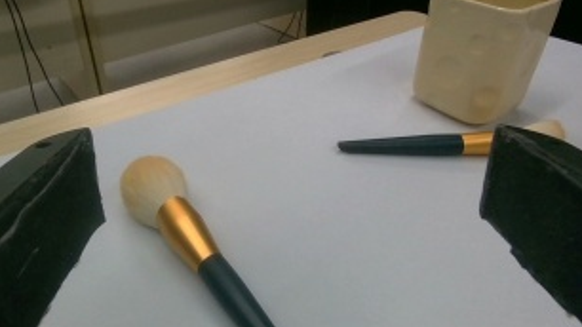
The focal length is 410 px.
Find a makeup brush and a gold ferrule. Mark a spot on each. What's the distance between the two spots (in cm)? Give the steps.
Makeup brush: at (153, 179), depth ~ 26.2 cm
Gold ferrule: at (179, 223), depth ~ 24.3 cm
Difference in the image plane ~ 3.1 cm
Depth difference = 26.2 - 24.3 = 1.9 cm
Distance = sqrt(difference in the image plane**2 + depth difference**2) = sqrt(3.1**2 + 1.9**2) = 3.6 cm
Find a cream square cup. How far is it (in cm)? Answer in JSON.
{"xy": [491, 16], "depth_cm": 31.8}
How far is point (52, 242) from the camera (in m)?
0.073
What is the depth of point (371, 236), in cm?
26.4
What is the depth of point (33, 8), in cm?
126.6
